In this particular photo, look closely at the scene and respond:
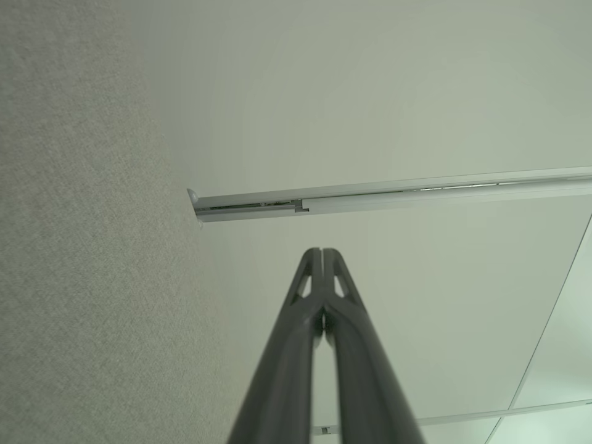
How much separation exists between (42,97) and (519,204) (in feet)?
2.966

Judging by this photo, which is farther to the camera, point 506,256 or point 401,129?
point 506,256

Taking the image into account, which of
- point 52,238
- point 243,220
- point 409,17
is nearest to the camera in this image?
point 52,238

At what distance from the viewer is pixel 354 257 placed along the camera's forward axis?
804 mm

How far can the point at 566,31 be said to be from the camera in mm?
543

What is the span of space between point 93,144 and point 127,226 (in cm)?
6.6

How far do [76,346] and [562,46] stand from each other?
2.932ft

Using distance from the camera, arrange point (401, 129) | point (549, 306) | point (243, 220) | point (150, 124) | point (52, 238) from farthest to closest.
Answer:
point (549, 306)
point (243, 220)
point (401, 129)
point (150, 124)
point (52, 238)

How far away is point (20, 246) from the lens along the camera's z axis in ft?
0.536

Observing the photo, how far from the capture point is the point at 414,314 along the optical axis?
905mm

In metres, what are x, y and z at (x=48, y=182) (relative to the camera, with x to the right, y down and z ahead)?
(-0.143, -0.023, 0.186)

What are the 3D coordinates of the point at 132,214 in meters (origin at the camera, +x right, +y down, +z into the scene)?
(-0.136, -0.006, 0.267)

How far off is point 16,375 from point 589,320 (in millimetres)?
1397

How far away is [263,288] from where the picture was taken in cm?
86.4

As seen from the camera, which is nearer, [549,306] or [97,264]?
[97,264]

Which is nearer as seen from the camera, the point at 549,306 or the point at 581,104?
the point at 581,104

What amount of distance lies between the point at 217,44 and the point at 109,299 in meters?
0.545

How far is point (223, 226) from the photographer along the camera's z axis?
77.3 cm

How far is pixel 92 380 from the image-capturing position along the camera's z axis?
0.196 meters

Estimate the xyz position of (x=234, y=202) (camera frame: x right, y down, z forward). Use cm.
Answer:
(-14.6, -4.8, 76.0)

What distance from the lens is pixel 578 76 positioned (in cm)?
57.9

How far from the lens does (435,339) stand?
959 millimetres

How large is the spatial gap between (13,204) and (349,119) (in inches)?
23.56
